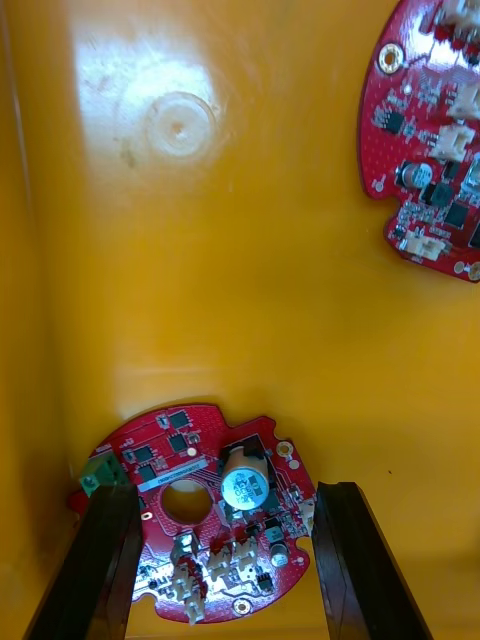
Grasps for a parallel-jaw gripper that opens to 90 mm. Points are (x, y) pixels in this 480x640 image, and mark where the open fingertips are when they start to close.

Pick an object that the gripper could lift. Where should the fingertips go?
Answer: [[191, 474], [298, 469]]

